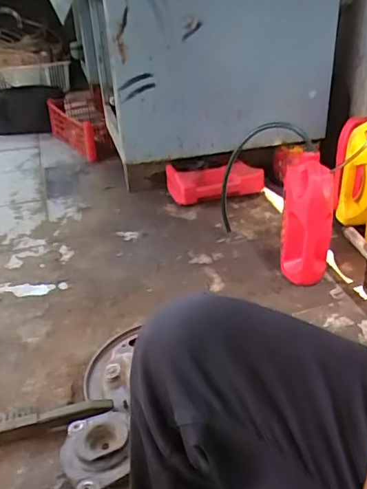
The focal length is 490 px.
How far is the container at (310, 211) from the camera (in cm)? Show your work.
Edges: (310, 152), (304, 285)
Physical size ≈ 31.7 cm
Apparent size = sqrt((310 - 304)^2 + (285 - 152)^2) = 133 px
Distance = focal length * physical size / apparent size = 490 * 31.7 / 133 = 116.8 cm
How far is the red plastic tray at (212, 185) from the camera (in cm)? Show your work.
Edges: (166, 185), (264, 181)
Physical size ≈ 29.1 cm
Apparent size = sqrt((264 - 166)^2 + (185 - 181)^2) = 98 px
Distance = focal length * physical size / apparent size = 490 * 29.1 / 98 = 145.5 cm
